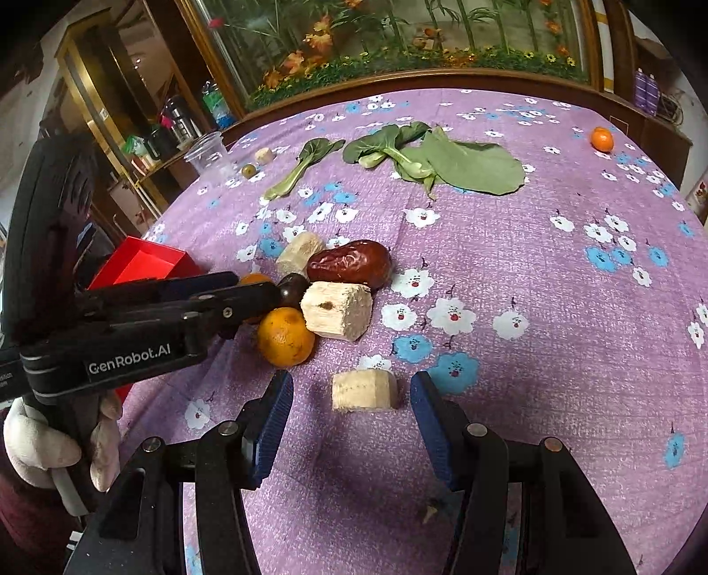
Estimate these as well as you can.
point [320, 95] z distance from camera = 0.97 m
sensor-to-point [455, 500] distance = 0.09 m
point [394, 498] camera range = 0.10 m
point [437, 408] depth value = 0.09 m
viewer distance to point [552, 306] = 0.12 m
point [410, 480] depth estimate = 0.10 m
estimated 3D distance, point [394, 498] to point [437, 408] = 0.05 m
estimated 3D distance, point [455, 500] to point [410, 480] = 0.02 m
